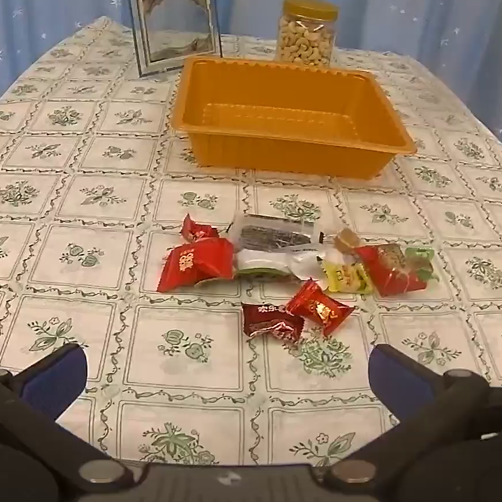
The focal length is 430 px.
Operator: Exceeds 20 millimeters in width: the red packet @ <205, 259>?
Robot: Yes.
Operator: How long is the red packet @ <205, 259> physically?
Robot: Based on the photo, the length of the red packet @ <205, 259> is estimated at 60 millimeters.
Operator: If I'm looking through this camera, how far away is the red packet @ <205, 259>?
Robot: The red packet @ <205, 259> has a depth from the camera of 335 millimeters.
